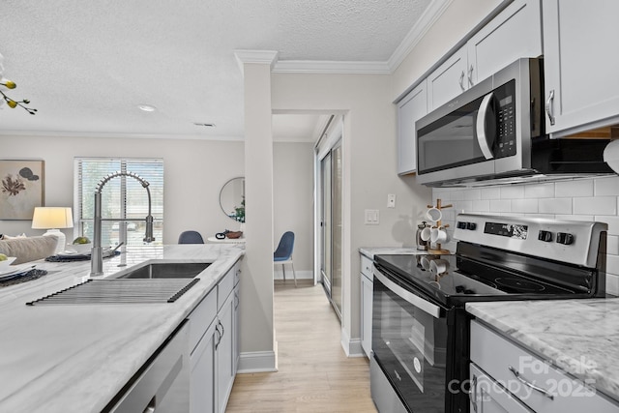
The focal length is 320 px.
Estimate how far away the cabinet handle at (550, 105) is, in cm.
108.4
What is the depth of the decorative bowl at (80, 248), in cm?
196.1
